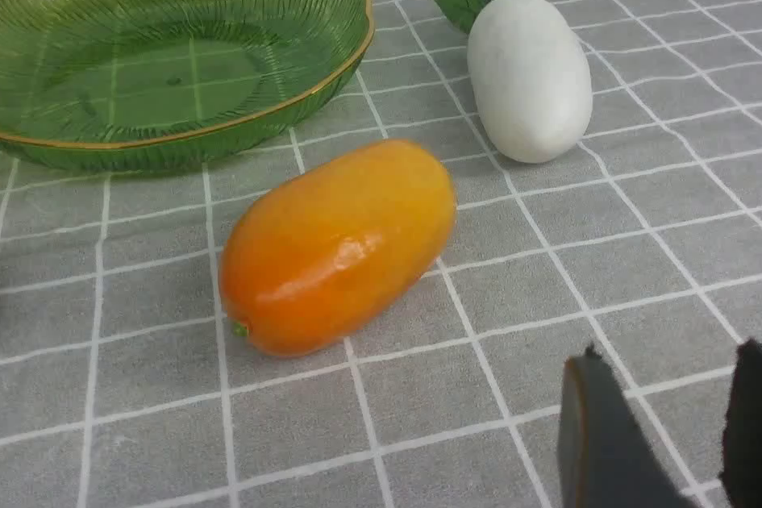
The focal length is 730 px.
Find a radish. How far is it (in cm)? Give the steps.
Pixel: (525, 56)
Edge pixels: (469, 75), (574, 34)
Apparent size = √((574 − 469)² + (75 − 34)²) = 113 px
Real size ≈ 5.6 cm
Depth = focal length × real size ÷ apparent size = 730 × 5.6 ÷ 113 = 36.2 cm
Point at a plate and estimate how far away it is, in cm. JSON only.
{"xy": [138, 64], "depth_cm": 46.4}
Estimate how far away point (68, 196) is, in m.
0.364
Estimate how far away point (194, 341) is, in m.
0.290
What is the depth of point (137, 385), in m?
0.275
